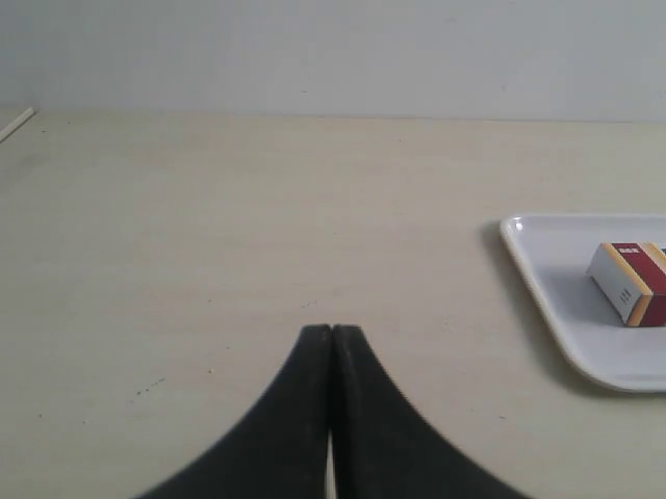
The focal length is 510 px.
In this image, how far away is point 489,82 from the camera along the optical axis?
647 mm

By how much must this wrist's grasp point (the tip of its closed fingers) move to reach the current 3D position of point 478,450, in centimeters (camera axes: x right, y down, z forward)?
(8.0, 9.3, 16.8)

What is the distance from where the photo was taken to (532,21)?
0.603 metres

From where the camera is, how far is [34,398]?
0.310 meters

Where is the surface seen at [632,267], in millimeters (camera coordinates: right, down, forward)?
(216, 30, 371)

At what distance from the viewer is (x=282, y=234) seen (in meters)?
0.454

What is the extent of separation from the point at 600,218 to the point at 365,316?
253 millimetres

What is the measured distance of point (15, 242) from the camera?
43.5 cm

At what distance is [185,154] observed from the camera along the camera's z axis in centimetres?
57.4

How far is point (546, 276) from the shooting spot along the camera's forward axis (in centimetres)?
41.2

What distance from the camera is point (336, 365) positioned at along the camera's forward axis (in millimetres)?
95

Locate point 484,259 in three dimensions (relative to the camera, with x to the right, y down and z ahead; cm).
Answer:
(12.9, 2.8, 43.0)

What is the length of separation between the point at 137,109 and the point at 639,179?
59.8cm

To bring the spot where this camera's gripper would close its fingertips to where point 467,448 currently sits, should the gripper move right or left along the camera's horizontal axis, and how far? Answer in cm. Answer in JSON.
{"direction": "right", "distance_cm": 7.5}

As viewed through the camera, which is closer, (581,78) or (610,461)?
(610,461)

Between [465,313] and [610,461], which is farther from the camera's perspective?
[465,313]

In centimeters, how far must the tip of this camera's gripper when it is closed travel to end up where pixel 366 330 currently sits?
24.6

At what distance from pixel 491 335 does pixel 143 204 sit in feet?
1.090

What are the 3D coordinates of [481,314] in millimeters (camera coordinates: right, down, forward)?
(110, 64, 376)

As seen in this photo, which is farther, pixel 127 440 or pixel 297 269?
pixel 297 269

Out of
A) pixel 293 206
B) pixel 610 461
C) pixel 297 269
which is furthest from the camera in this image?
pixel 293 206

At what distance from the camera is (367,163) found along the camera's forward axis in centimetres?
56.8

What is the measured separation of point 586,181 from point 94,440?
0.503 metres

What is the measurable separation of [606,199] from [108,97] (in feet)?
1.936

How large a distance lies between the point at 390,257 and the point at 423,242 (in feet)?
0.123

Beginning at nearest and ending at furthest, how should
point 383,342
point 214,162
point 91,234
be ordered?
point 383,342, point 91,234, point 214,162

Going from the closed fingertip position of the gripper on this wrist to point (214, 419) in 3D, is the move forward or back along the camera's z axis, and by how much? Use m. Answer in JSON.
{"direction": "forward", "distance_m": 0.181}
